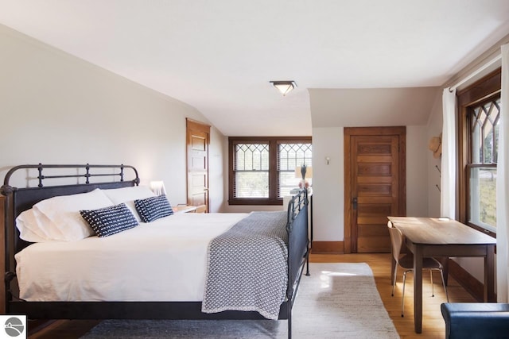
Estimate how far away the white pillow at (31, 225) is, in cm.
266.0
